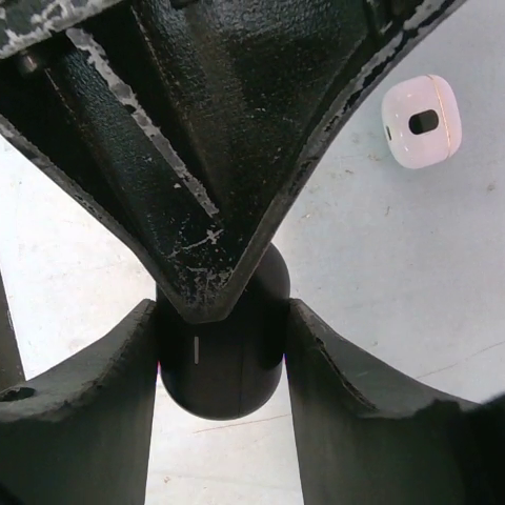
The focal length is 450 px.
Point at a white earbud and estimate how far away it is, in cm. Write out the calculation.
Position in the image: (419, 105)
Edge pixels: (408, 80), (435, 162)
Size in pixels = √((435 − 408)² + (162 − 80)²) = 86 px
True size ≈ 5.2 cm
Distance = focal length × true size ÷ size in pixels = 450 × 5.2 ÷ 86 = 27.2 cm
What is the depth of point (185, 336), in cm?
12.7
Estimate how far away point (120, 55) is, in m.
0.069
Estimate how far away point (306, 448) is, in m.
0.103
